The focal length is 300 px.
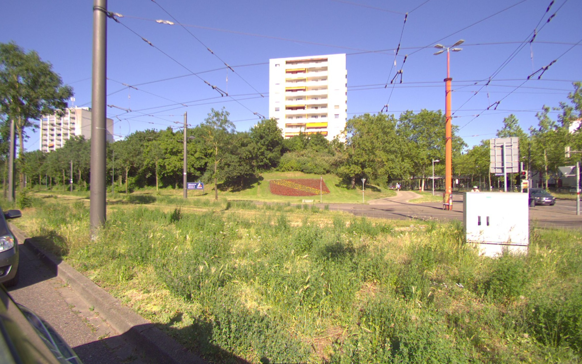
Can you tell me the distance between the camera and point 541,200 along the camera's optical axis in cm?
2889

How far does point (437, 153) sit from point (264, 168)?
3993 centimetres

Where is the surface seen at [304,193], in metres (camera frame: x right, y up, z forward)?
(2.63, -1.81, 44.05)

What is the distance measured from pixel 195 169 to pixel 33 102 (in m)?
45.6

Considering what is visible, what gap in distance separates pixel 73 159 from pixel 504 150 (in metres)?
60.6

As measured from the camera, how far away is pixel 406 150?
69482mm

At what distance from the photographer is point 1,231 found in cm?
437

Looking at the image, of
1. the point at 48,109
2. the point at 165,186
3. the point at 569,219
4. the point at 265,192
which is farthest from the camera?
the point at 165,186

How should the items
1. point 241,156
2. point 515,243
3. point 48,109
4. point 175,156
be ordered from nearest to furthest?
point 515,243 → point 48,109 → point 241,156 → point 175,156

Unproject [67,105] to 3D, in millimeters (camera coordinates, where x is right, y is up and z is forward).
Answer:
(-11376, 3804, 15706)

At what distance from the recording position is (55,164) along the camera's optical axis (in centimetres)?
5747

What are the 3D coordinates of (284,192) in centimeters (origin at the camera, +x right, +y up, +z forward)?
(-34, -168, 4443)

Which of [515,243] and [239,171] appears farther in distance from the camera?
[239,171]

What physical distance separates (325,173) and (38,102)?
4316 cm

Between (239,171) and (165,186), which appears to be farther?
(165,186)

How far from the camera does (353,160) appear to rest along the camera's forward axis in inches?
1730

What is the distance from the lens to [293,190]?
45839 mm

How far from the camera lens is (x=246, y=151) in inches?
1721

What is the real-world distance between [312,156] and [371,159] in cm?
1296

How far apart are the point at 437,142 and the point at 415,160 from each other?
22.5ft

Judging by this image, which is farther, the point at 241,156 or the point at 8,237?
the point at 241,156

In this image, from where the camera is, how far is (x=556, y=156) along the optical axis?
6072cm

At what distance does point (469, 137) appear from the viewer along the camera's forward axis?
22.9 meters
